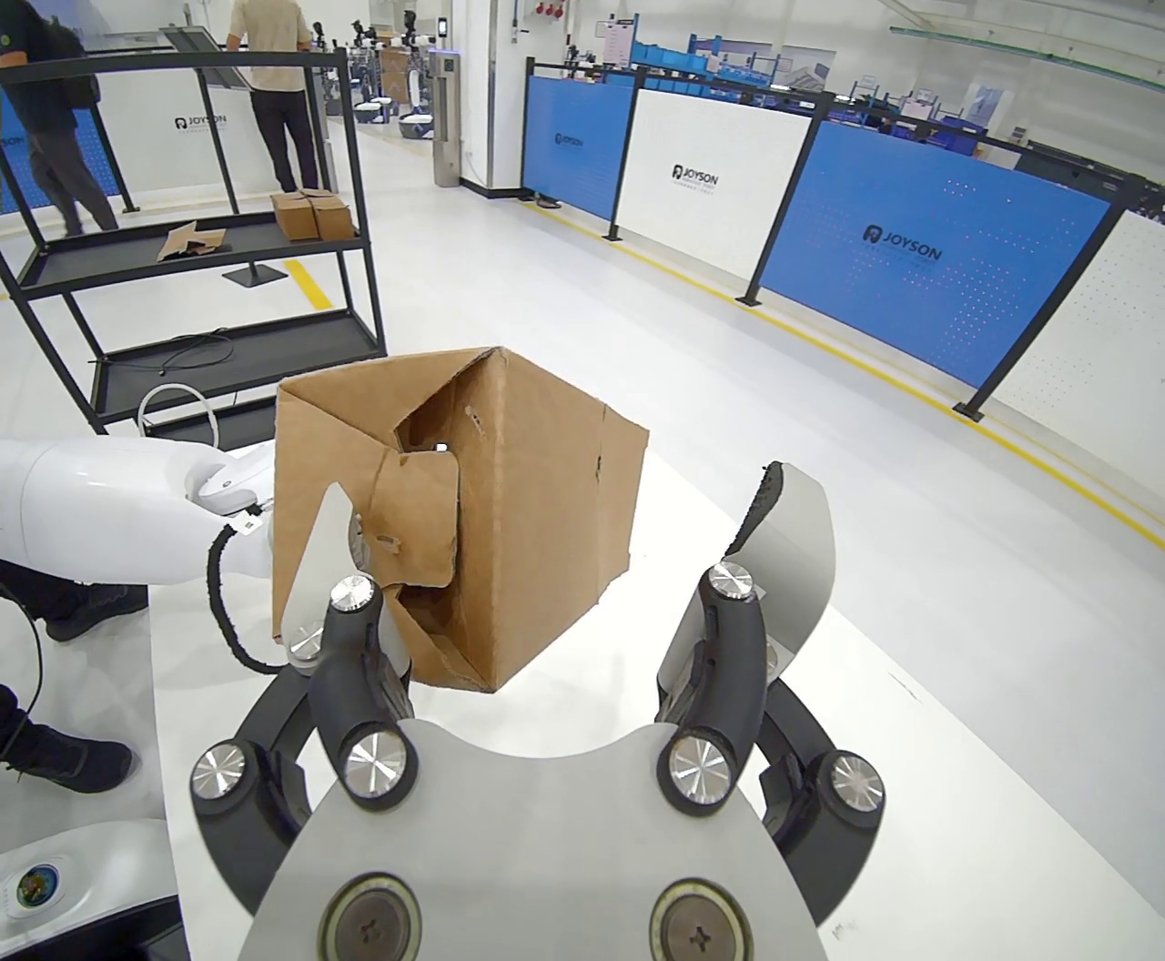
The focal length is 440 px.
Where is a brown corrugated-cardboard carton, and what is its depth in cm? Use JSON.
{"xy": [499, 541], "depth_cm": 12.9}
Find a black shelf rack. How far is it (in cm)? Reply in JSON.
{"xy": [257, 355], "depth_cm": 130.5}
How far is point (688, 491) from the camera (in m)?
0.56
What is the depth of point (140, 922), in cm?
49.0
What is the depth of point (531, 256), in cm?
299.8
